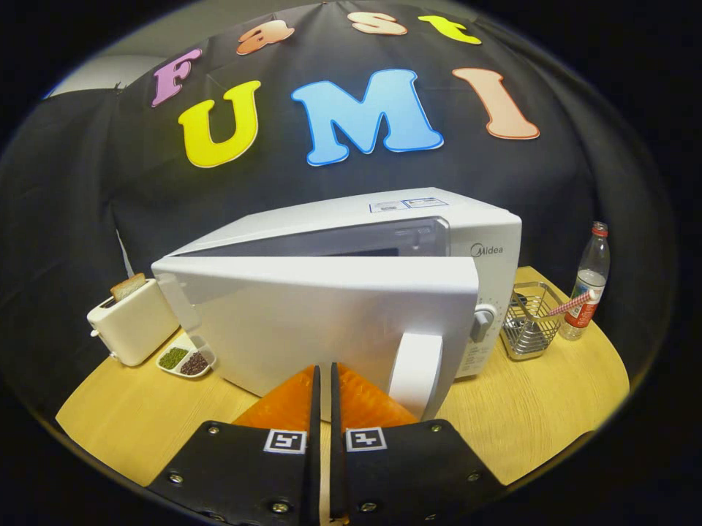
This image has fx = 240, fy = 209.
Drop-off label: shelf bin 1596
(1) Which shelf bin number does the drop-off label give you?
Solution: The label gives shelf bin 1596.
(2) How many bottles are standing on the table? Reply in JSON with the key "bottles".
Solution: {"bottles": 1}
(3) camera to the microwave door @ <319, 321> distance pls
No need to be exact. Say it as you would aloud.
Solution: thirteen centimetres
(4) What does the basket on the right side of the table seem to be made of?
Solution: It seems to be made of metal wire.
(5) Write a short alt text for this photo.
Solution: A robot gripper faces a white microwave with its door ajar on a wooden table, with colourful letters on a dark backdrop behind it.
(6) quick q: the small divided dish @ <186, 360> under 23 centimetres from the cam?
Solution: no
